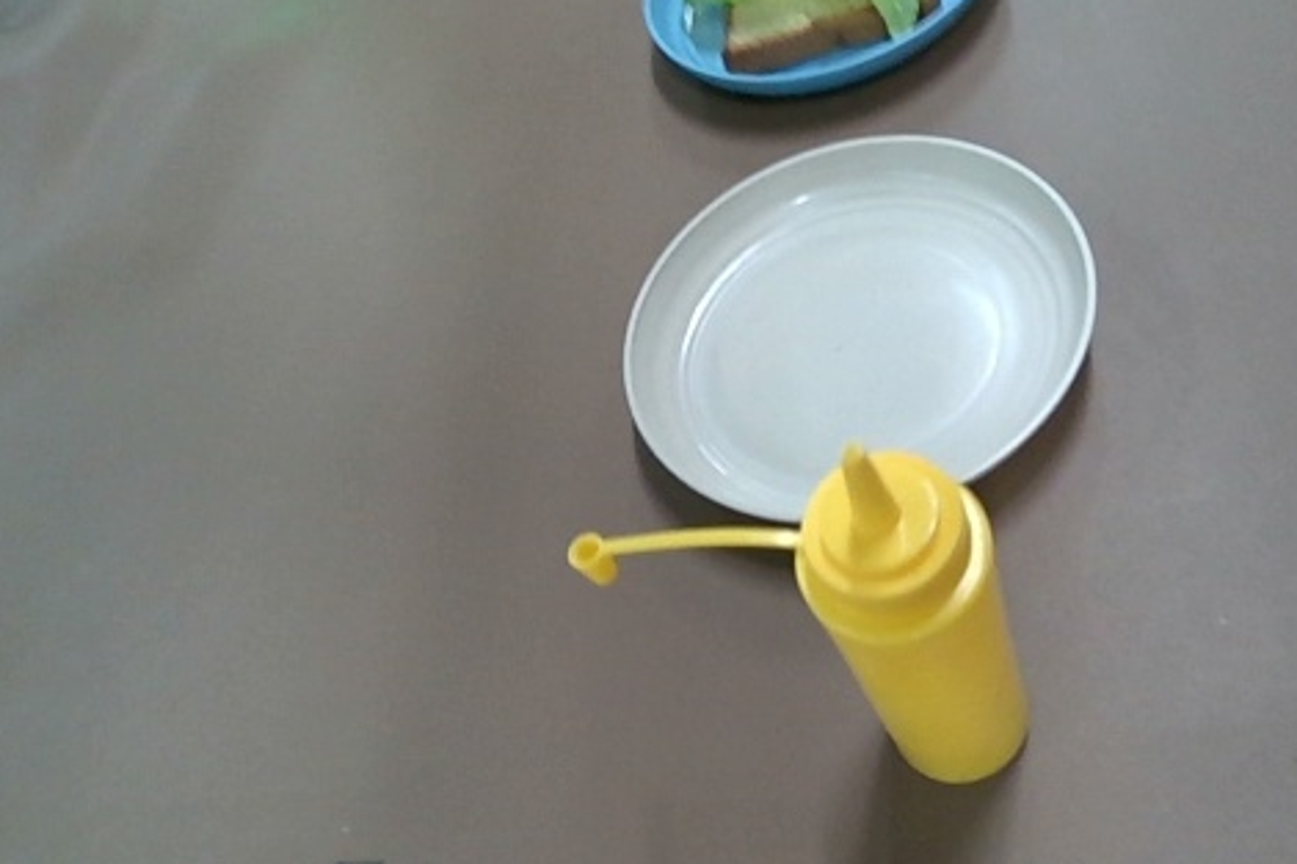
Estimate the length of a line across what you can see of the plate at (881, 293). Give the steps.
True span ~ 19.7 cm
Edge pixels: (625, 376), (1092, 266)
Span in the image = sqrt((1092 - 625)**2 + (376 - 266)**2) = 480 px
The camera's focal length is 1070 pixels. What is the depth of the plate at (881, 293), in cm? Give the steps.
Distance = focal length * true span / span in the image = 1070 * 19.7 / 480 = 43.9 cm
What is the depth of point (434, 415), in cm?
51.0
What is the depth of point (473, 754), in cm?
41.3
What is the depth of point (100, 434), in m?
0.572
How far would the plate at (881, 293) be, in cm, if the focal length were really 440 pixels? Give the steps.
Distance = focal length * true span / span in the image = 440 * 19.7 / 480 = 18.1 cm
